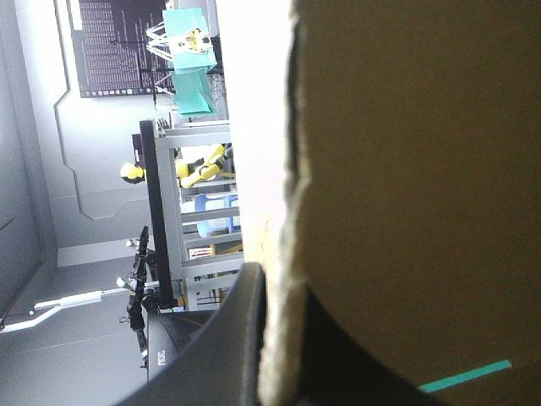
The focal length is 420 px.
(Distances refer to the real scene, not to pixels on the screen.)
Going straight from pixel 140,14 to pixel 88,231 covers 2.4 metres.
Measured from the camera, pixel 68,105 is 4.4 metres away.
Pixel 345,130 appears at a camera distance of 0.1 metres.
